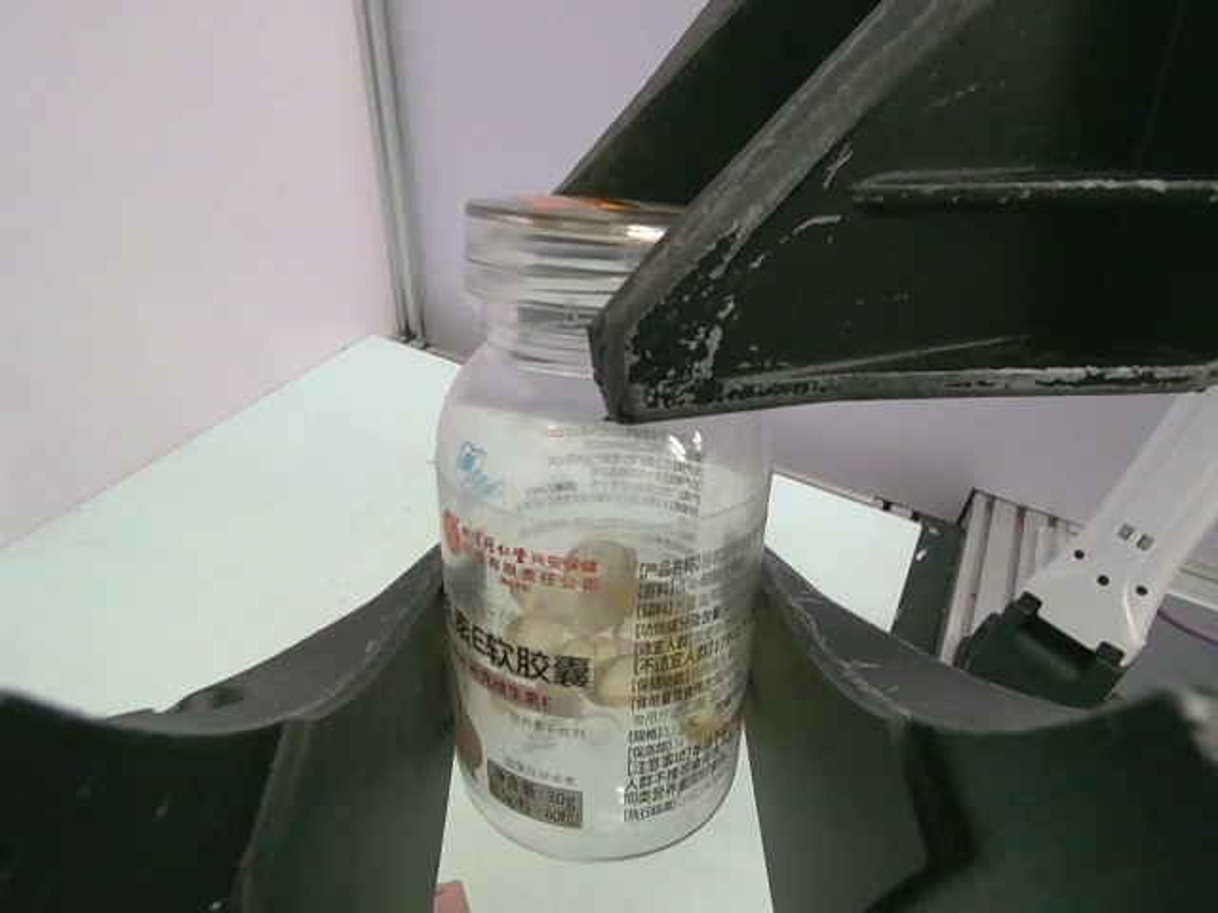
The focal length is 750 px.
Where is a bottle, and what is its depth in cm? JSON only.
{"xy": [602, 546], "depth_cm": 10.4}
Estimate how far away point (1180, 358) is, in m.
0.098
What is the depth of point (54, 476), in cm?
64.7
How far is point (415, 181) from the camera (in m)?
0.877
